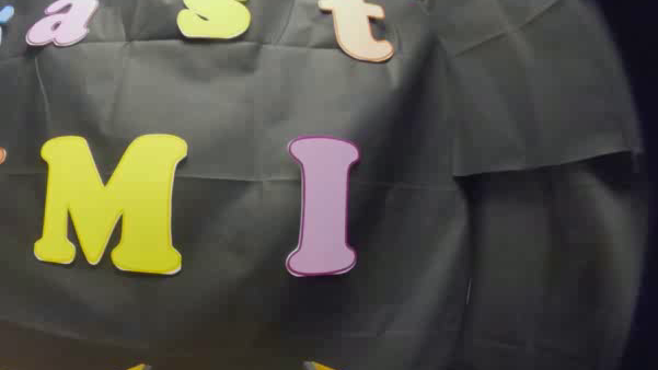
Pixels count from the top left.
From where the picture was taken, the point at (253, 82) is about 78.6 centimeters away.
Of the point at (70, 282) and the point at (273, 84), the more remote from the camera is the point at (273, 84).
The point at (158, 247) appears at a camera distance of 65.7 centimeters.
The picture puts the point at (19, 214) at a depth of 59.4 centimeters.
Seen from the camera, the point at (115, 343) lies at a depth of 60.1 centimeters.
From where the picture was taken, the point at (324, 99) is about 83.0 centimeters away.
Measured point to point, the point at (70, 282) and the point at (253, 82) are 65.8 centimeters apart.
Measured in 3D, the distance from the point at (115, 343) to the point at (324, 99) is 78.9 centimeters.
